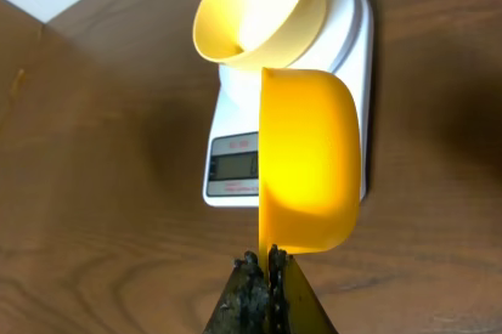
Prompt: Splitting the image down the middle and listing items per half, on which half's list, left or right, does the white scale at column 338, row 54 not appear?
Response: Left

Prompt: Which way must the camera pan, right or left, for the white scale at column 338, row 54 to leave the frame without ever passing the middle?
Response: Left

